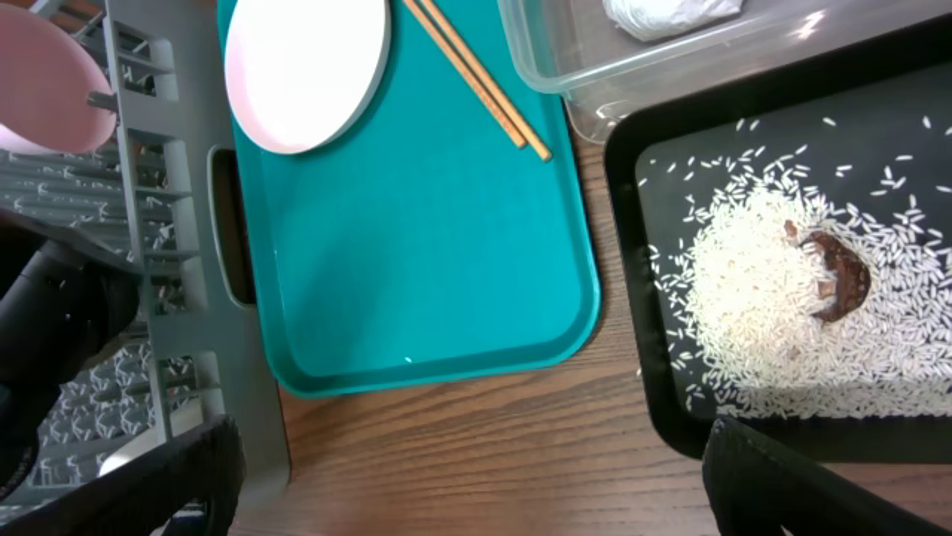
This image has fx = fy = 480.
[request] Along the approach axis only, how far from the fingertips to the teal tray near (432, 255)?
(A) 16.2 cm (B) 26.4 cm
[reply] (B)
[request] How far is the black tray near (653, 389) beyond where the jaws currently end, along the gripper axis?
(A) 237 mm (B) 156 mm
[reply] (B)
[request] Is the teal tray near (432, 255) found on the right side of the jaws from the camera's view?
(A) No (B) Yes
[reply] (A)
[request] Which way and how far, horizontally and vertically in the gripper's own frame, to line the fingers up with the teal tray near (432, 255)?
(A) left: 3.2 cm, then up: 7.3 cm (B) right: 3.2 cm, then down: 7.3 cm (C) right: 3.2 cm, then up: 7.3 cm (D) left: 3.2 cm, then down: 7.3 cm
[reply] (D)
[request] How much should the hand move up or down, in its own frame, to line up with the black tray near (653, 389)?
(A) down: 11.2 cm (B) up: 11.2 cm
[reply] (A)
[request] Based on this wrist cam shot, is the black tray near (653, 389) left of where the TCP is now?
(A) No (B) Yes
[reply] (A)
